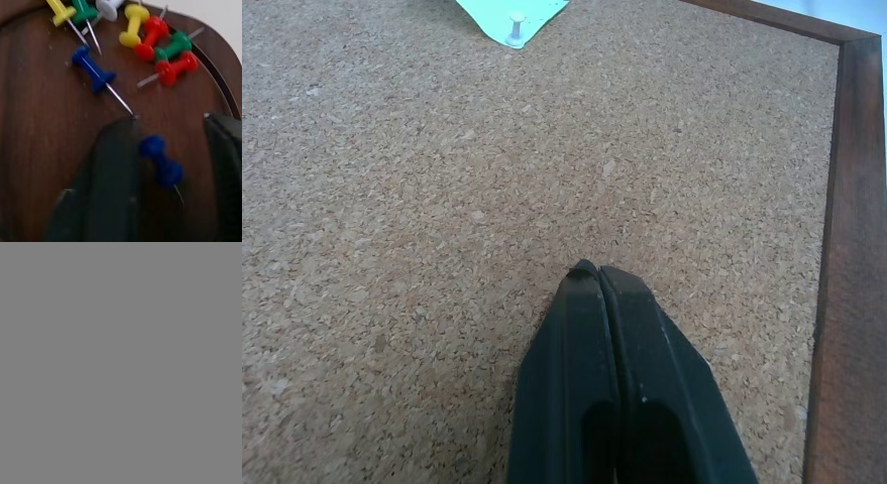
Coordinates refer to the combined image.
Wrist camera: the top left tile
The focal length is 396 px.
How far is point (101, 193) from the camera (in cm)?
6.7
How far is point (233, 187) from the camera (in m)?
0.07
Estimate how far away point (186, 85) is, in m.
0.13
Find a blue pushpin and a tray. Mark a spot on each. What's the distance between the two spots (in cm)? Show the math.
Blue pushpin: at (160, 159), depth ≈ 11.1 cm
Tray: at (16, 153), depth ≈ 10.2 cm
Offset across the image ≈ 3.8 cm
Depth offset = 11.1 - 10.2 = 0.9 cm
Total distance = sqrt(offset across the image^2 + depth offset^2) = sqrt(3.8^2 + 0.9^2) = 3.9 cm
